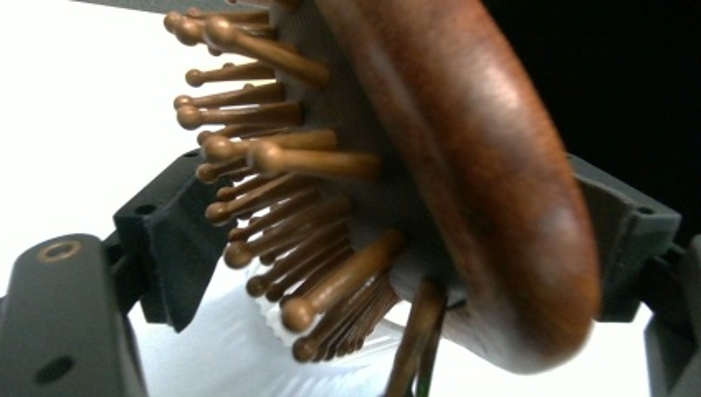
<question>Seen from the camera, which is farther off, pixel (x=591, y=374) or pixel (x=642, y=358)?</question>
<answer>pixel (x=642, y=358)</answer>
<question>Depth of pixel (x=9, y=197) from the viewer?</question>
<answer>~16.4 cm</answer>
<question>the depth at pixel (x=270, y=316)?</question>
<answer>~18.5 cm</answer>
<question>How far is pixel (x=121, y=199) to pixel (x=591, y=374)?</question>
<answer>~38.6 cm</answer>
